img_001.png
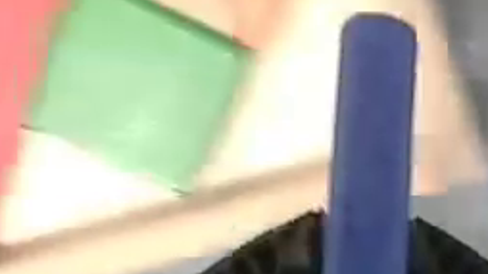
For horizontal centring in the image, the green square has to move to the right.
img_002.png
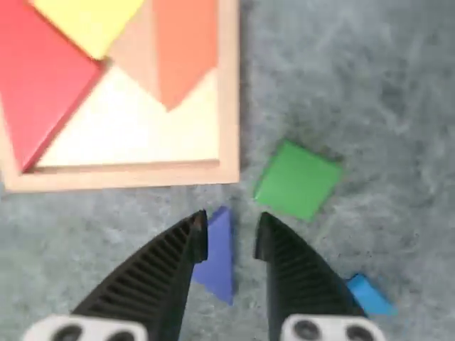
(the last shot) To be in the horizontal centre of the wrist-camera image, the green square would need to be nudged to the left.
